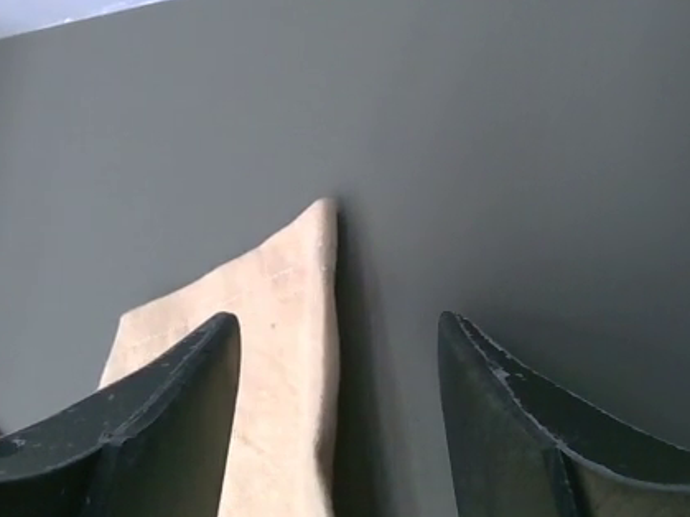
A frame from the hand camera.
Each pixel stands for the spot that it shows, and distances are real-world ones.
pixel (158, 28) / pixel (275, 181) distance: 11.8 cm
viewer distance to pixel (139, 465): 7.7 cm
pixel (363, 486) camera range: 16.6 cm
pixel (275, 181) camera depth: 20.6 cm
distance camera to pixel (63, 86): 34.6 cm
range to pixel (499, 88): 15.1 cm
pixel (568, 450) camera depth: 7.6 cm
